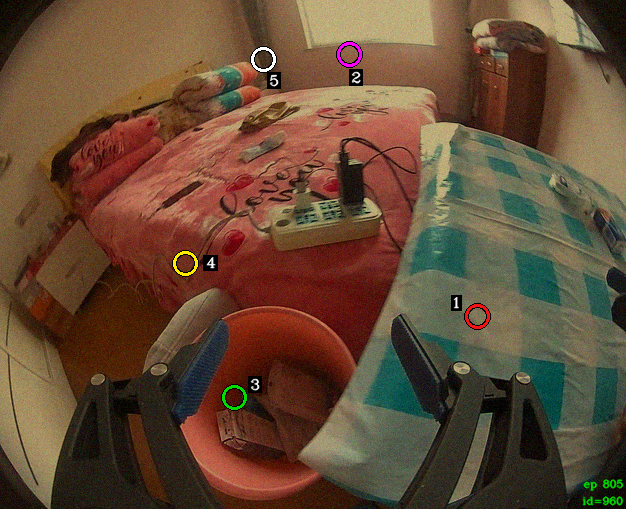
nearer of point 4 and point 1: Point 1.
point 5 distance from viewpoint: 213.0 centimeters.
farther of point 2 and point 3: Point 2.
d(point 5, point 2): 103.0 centimeters.
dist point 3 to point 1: 32.7 centimeters.
